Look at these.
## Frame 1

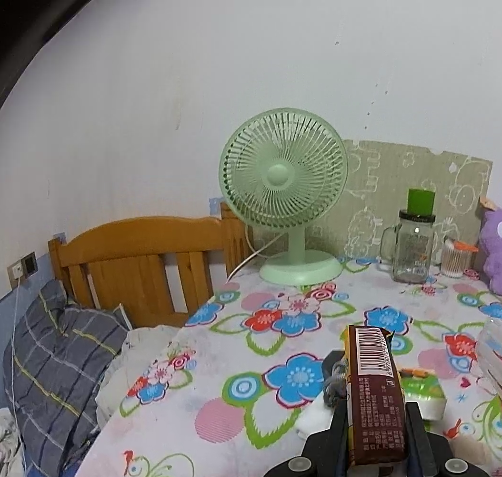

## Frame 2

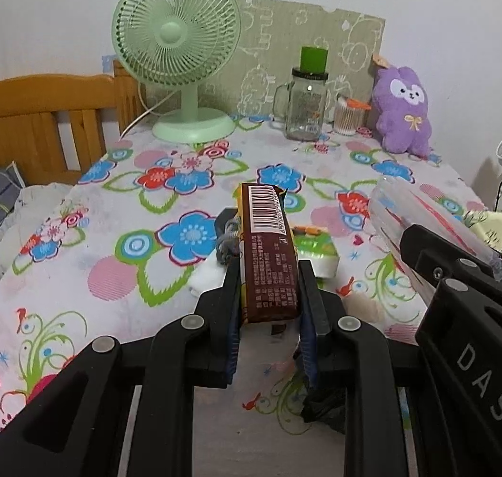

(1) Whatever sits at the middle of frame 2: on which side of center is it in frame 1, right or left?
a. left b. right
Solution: b. right
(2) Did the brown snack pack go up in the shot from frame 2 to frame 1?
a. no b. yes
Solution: a. no
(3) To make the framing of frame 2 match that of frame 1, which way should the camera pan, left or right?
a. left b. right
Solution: a. left
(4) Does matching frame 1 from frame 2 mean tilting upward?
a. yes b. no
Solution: a. yes
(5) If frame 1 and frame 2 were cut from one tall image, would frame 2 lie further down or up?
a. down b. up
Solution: a. down
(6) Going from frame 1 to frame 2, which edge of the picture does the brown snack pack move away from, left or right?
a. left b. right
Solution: b. right
